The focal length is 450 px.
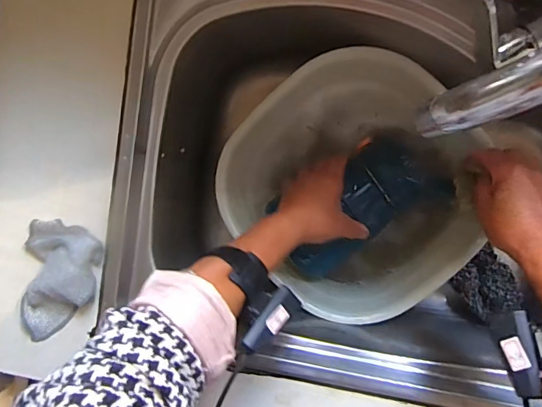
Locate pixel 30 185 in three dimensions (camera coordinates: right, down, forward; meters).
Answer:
(-0.273, -0.020, 0.509)

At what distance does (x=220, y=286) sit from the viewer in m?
0.37

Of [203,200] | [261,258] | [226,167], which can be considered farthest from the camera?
[203,200]

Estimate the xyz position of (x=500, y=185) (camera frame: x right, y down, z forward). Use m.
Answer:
(0.210, -0.016, 0.416)

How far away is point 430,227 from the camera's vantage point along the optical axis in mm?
582

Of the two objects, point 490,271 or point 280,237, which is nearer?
point 280,237

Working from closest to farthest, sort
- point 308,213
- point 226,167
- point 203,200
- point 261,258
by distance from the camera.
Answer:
point 261,258 → point 308,213 → point 226,167 → point 203,200

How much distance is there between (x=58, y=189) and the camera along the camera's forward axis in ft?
1.67

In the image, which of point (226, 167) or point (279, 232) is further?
point (226, 167)

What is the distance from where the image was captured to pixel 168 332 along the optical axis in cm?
32.1

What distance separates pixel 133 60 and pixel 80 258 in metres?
0.22

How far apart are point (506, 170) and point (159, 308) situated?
0.33 metres

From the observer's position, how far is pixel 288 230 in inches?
17.34

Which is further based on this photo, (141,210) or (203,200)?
(203,200)

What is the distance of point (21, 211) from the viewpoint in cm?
50.7

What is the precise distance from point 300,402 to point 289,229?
216mm

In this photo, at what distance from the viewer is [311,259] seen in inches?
22.16

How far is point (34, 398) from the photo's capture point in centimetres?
27.5

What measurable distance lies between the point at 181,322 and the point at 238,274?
7.3 cm

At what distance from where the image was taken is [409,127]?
55.7 centimetres

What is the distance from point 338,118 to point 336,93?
0.107 ft

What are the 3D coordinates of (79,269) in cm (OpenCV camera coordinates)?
(-20.4, 7.0, 47.8)

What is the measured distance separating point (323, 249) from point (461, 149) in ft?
0.66
